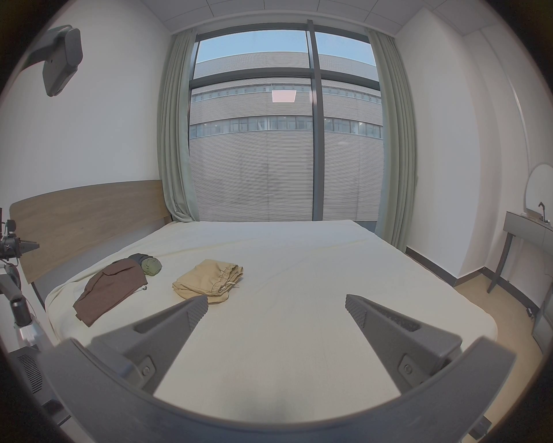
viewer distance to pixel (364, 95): 1.20 m.
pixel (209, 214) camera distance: 1.60 m.
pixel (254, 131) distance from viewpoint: 1.40 m.
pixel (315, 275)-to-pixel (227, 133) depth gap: 0.79 m.
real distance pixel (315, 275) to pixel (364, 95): 1.94 m.
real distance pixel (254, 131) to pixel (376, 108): 1.41 m.
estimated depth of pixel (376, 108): 1.23 m.
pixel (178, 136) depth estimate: 1.19 m.
